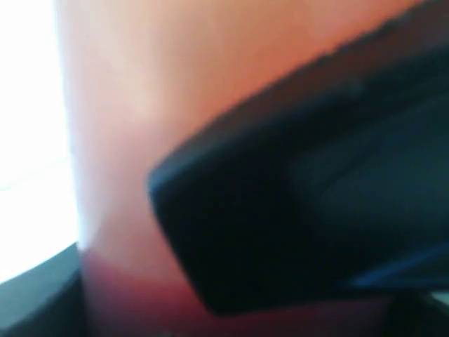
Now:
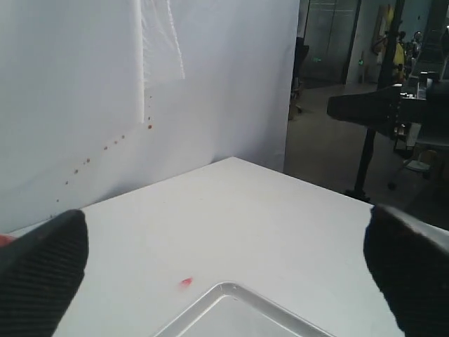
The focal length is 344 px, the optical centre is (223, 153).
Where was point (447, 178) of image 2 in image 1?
out of view
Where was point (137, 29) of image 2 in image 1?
out of view
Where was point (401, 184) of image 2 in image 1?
out of view
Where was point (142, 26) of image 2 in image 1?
out of view
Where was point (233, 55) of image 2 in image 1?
out of view
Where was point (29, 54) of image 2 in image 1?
out of view
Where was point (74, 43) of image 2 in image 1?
out of view
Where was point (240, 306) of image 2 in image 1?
out of view
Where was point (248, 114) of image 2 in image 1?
out of view
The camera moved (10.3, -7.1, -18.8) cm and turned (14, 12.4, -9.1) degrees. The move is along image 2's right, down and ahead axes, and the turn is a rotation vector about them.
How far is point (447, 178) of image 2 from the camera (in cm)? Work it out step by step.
In image 1: out of view, so can't triangulate
Estimated depth ≈ 265.8 cm
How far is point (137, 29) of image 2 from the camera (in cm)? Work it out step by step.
In image 1: out of view, so can't triangulate
Estimated depth ≈ 63.1 cm
